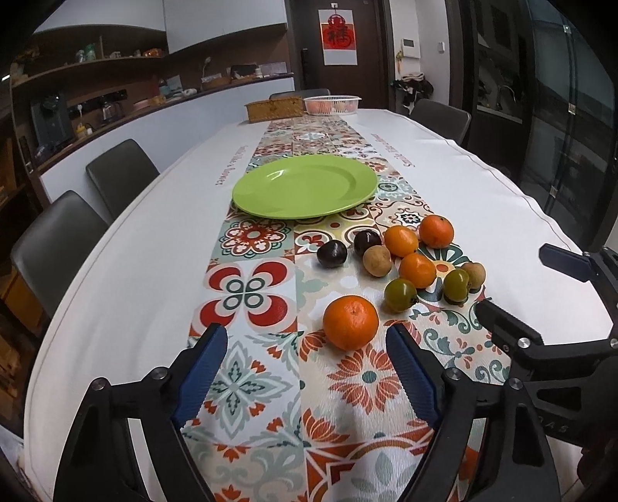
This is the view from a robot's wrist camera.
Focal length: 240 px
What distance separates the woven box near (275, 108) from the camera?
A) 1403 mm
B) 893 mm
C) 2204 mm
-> B
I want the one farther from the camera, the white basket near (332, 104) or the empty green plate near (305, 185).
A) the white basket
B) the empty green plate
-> A
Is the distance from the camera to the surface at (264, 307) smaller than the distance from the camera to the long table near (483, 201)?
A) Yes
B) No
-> A
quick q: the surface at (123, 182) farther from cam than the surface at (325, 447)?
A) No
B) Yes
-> B
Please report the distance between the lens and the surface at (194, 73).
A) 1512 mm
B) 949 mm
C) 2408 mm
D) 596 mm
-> A
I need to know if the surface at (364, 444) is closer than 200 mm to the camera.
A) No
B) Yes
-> B
